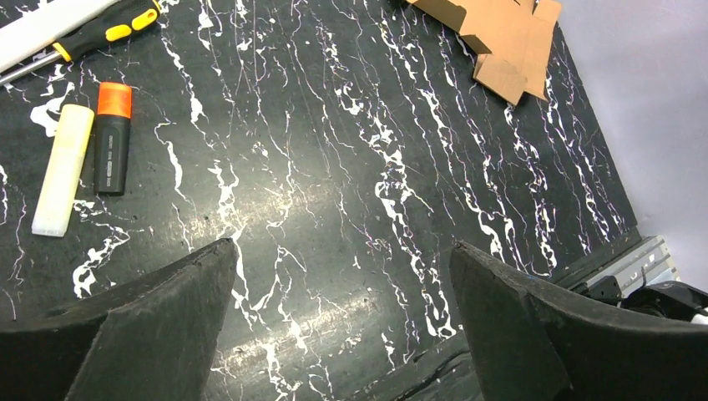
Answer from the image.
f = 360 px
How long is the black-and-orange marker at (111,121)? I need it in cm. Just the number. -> 10.7
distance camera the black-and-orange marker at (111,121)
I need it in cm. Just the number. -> 33.3
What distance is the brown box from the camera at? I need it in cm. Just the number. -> 62.4
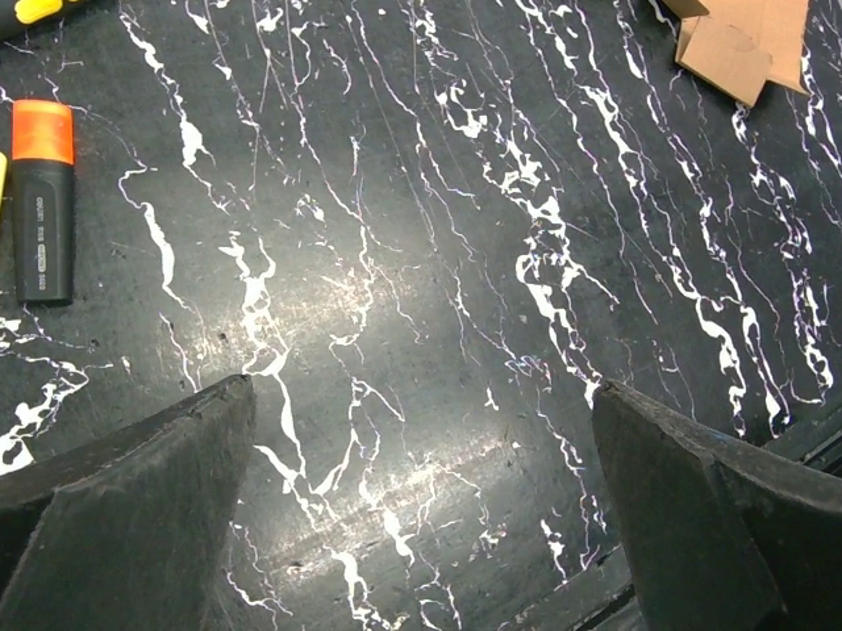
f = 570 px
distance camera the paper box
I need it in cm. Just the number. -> 51.1
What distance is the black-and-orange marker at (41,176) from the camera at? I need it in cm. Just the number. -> 28.9
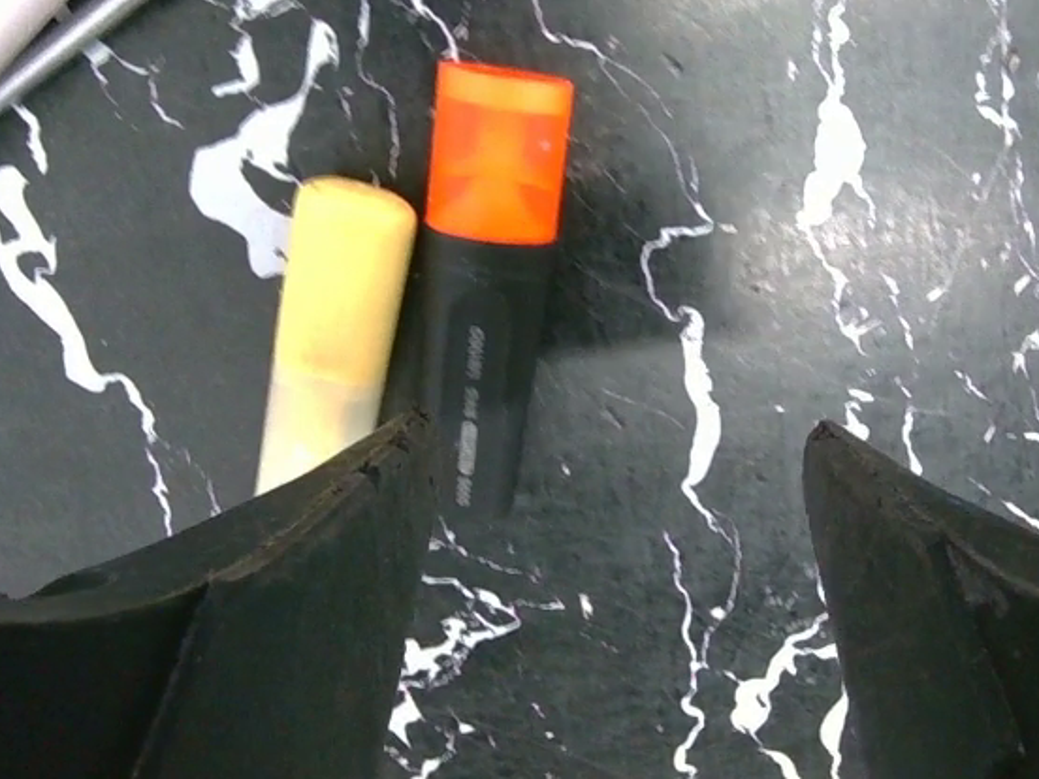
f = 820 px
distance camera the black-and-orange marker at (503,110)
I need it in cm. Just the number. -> 15.5
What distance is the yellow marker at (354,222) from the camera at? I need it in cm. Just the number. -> 16.2
